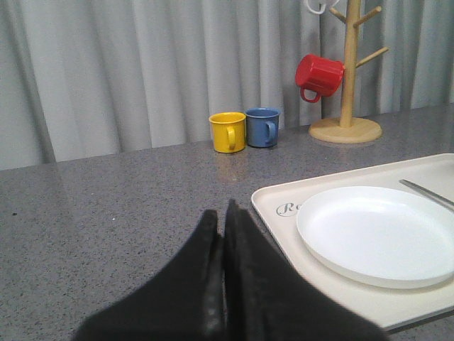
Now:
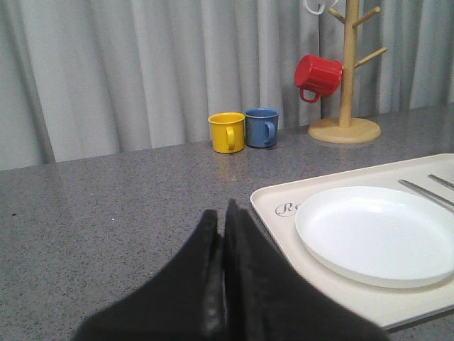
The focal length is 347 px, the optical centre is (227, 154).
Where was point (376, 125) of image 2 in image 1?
[377, 125]
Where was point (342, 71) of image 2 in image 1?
[343, 71]
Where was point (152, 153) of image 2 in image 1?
[153, 153]
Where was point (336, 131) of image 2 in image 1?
[337, 131]
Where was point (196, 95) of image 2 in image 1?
[197, 95]
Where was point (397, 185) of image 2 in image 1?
[398, 185]
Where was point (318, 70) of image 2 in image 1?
[318, 70]
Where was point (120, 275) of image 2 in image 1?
[121, 275]
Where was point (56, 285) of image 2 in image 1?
[56, 285]
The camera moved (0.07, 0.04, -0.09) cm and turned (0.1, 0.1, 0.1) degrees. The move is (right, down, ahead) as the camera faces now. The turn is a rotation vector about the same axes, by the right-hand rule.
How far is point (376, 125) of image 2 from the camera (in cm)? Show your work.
Match in image 1: (377, 125)
Lens distortion: small
Corrected for the turn = (377, 125) rotated by (-0.1, -0.1, -0.1) degrees = (376, 125)
Disparity in x = 376 - 376 = 0 px, too small to triangulate
Depth ~ 78.1 cm
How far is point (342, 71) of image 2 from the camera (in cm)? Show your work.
Match in image 1: (343, 71)
Lens distortion: small
Corrected for the turn = (343, 71) rotated by (-0.1, -0.1, -0.1) degrees = (342, 71)
Disparity in x = 342 - 342 = 0 px, too small to triangulate
Depth ~ 69.7 cm
